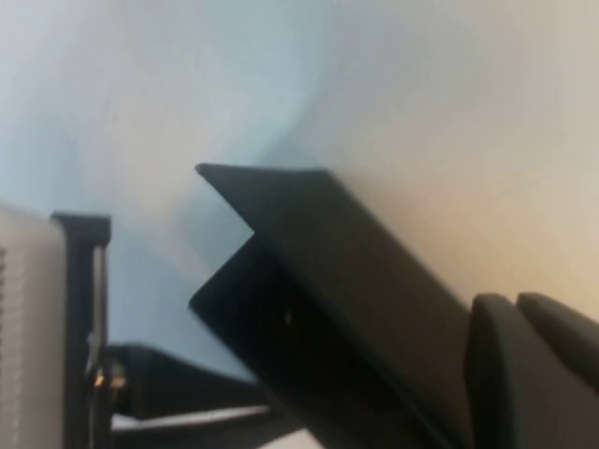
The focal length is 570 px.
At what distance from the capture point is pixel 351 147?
222 millimetres

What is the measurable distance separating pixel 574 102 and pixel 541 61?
18 mm

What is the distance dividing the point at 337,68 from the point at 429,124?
0.136 ft

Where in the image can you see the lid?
[347,271]

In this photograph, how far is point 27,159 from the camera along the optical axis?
0.280 metres

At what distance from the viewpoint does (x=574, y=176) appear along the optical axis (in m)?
0.196

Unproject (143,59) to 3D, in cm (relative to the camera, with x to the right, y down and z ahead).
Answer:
(-6.7, -7.8, 25.0)

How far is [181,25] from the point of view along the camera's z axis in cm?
24.3

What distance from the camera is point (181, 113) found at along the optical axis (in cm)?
24.7

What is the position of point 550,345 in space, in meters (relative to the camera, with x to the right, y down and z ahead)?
(0.042, 0.018, 0.094)

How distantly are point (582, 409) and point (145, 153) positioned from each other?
217mm

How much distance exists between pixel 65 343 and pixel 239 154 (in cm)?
13.3

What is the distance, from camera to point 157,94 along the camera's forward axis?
0.817 ft

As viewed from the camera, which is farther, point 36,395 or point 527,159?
point 527,159

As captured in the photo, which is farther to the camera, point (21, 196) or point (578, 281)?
point (21, 196)

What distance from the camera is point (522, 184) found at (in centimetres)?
20.3

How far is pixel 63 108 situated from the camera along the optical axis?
26.9cm
